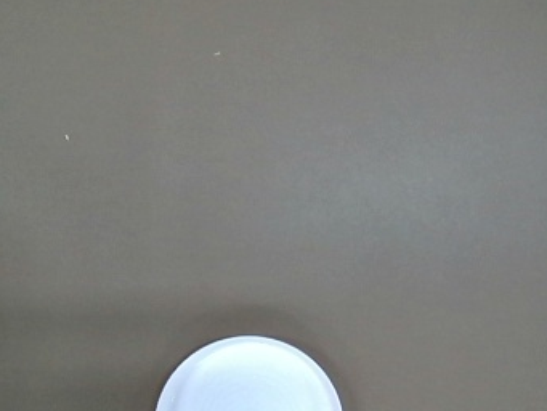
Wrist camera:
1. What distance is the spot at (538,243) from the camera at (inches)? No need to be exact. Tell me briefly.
The spot at (538,243) appears at a camera distance of 24 in.
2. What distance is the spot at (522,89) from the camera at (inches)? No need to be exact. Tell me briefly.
The spot at (522,89) appears at a camera distance of 24 in.
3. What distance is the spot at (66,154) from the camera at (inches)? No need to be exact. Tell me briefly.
The spot at (66,154) appears at a camera distance of 25 in.
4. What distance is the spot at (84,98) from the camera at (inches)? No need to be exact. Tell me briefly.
The spot at (84,98) appears at a camera distance of 25 in.
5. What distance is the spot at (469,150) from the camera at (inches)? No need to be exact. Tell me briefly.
The spot at (469,150) appears at a camera distance of 24 in.
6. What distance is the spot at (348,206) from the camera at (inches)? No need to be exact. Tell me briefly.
The spot at (348,206) appears at a camera distance of 24 in.
